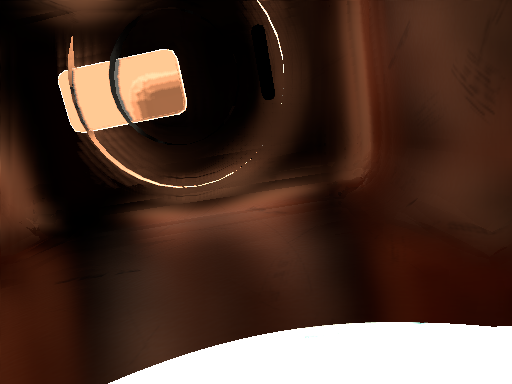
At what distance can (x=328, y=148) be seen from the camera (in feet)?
0.20

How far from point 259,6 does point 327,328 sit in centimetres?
6.2

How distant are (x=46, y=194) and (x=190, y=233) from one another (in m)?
0.04

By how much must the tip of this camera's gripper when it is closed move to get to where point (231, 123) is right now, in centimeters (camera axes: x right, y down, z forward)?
(0.1, 0.7, -9.7)

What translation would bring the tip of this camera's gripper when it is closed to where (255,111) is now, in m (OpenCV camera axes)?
(0.006, 0.005, -0.098)

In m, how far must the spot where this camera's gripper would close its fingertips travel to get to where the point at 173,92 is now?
0.10

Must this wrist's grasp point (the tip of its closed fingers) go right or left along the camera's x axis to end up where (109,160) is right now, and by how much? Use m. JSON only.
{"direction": "left", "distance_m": 0.024}

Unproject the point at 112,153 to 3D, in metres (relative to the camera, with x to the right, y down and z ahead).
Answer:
(-0.029, -0.008, 0.063)

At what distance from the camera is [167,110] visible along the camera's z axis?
6.0 cm

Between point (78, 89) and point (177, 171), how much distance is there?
24 mm

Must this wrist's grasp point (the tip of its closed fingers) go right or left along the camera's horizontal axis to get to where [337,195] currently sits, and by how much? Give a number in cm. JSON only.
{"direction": "right", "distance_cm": 2.0}

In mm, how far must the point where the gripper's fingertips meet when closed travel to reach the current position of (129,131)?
98

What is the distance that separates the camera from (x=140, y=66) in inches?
2.31

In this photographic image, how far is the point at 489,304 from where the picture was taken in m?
0.02

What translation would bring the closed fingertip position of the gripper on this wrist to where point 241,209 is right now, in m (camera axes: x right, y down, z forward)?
(0.003, 0.024, -0.102)

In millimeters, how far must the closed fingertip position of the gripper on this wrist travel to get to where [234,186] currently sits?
99

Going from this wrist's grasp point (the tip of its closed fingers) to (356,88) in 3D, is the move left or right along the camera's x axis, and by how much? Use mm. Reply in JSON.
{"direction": "right", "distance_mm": 23}
